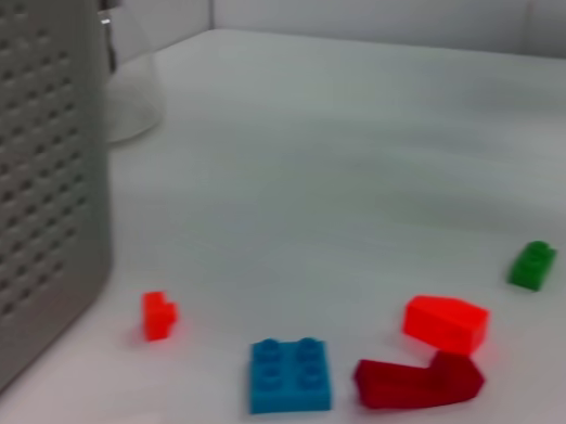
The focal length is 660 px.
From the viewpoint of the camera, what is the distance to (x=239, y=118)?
563 millimetres

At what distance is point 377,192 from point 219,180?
10.7 centimetres

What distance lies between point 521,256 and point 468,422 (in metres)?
0.119

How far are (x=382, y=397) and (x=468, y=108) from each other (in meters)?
0.398

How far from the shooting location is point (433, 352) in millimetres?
287

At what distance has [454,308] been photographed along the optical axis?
29.0 cm

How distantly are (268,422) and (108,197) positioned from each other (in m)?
0.127

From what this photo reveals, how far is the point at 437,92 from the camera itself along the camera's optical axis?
0.633 m

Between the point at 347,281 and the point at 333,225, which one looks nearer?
the point at 347,281

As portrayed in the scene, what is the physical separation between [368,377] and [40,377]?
133mm

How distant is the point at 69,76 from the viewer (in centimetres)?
26.1

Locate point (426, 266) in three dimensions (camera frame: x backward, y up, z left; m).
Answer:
(-0.351, -0.029, -0.077)

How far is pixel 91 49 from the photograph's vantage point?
10.74 inches

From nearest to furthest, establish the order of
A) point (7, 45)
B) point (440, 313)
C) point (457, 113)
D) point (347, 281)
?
point (7, 45)
point (440, 313)
point (347, 281)
point (457, 113)

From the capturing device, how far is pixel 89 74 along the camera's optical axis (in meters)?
0.273

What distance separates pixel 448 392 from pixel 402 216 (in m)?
0.162

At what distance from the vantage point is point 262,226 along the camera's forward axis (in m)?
0.391

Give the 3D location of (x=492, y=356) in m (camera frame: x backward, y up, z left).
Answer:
(-0.286, -0.062, -0.091)

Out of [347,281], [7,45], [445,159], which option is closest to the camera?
[7,45]

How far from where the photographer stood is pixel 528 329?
0.302 m

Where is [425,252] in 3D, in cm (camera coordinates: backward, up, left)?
(-36.4, -2.2, -7.9)

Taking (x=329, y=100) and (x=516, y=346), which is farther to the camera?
(x=329, y=100)
